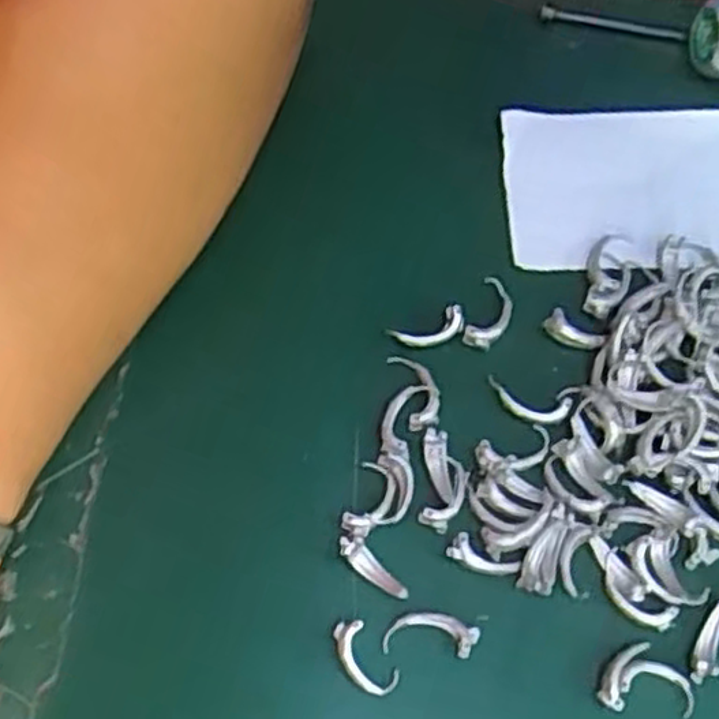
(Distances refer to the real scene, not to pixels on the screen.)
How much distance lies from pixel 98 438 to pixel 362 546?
7.7 cm

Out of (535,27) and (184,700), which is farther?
(535,27)

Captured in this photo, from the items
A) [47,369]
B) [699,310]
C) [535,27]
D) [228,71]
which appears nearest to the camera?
[47,369]

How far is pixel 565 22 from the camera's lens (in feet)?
1.051

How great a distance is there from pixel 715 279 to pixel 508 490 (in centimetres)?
8.8

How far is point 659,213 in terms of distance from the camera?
28.7 centimetres

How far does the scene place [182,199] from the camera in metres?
0.239

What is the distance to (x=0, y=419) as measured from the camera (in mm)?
202

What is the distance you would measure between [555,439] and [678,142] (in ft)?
0.356

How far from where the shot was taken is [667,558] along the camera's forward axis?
0.236 metres

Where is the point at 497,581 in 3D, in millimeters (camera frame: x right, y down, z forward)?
(36, 58, 232)

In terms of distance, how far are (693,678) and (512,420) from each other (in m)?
0.082

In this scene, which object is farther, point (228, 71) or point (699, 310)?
point (699, 310)

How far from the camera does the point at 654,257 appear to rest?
0.278 m

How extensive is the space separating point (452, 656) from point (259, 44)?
166 millimetres

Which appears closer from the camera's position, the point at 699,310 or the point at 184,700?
the point at 184,700

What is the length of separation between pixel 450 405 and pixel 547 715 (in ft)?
0.287

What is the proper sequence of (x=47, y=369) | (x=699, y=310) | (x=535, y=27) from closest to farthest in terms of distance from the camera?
(x=47, y=369) < (x=699, y=310) < (x=535, y=27)

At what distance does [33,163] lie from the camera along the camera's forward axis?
20.9 centimetres

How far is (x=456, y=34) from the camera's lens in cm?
32.3

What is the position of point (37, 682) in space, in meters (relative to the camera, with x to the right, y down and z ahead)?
(-0.080, 0.080, 0.214)

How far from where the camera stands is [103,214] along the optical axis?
21.7 centimetres

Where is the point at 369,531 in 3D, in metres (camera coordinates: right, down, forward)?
(0.002, 0.045, 0.234)
